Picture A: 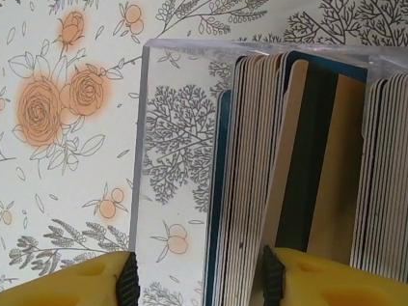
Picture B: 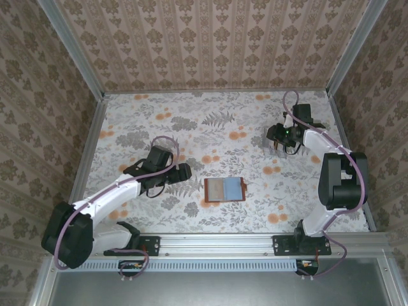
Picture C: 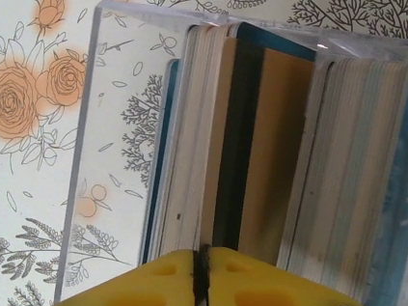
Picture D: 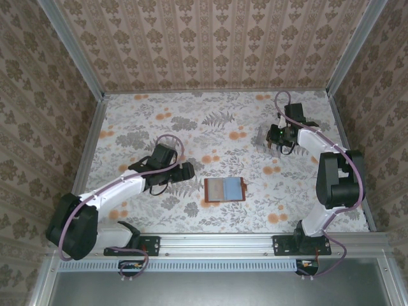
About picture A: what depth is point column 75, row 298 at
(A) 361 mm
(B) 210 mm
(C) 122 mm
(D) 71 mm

D

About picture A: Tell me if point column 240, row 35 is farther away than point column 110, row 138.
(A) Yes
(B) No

B

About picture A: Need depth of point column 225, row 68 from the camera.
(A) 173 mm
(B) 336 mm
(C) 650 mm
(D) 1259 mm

A

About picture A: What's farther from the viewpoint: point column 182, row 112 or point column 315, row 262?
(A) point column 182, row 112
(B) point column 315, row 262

A

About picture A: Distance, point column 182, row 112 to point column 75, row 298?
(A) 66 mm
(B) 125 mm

B

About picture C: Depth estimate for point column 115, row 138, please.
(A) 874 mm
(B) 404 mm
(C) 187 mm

C

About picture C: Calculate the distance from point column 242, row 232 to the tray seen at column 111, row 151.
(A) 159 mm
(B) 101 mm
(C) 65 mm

B

